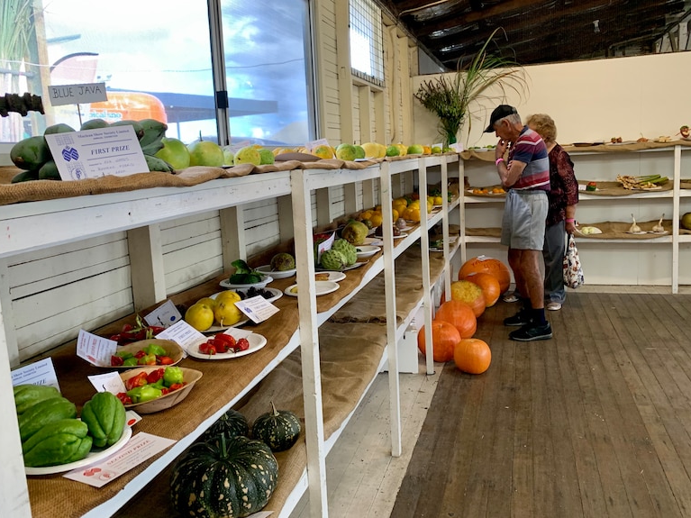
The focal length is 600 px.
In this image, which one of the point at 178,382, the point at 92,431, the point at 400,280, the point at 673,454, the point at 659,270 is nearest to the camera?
the point at 92,431

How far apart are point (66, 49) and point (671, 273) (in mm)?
6201

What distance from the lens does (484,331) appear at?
16.4 feet

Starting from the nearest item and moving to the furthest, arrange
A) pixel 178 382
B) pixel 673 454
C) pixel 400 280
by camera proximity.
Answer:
1. pixel 178 382
2. pixel 673 454
3. pixel 400 280

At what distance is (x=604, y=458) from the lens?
2.88m

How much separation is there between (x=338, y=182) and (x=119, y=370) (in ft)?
3.51

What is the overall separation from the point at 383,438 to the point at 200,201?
7.32ft

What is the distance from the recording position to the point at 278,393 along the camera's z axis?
2.50m

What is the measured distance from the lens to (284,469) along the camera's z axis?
6.04ft

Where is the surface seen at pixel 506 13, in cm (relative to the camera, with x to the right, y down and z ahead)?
(198, -301, 734)

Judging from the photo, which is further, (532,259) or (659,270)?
(659,270)

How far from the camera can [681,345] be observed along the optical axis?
4.46 meters

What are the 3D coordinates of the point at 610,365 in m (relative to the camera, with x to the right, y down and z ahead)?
(1.82, 0.73, 4.11)

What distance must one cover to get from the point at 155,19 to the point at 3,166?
106 centimetres

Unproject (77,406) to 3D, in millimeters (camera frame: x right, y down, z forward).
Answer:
(-632, 349, 1415)

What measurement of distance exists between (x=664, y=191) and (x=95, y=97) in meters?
6.10

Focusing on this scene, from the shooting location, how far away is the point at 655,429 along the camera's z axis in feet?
10.4

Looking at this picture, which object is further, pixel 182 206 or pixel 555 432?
pixel 555 432

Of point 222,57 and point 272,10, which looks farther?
point 272,10

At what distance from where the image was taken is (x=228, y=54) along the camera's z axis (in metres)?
3.11

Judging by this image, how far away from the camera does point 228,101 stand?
10.1ft

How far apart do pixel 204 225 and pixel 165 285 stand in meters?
0.43

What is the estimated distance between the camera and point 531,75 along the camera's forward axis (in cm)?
657
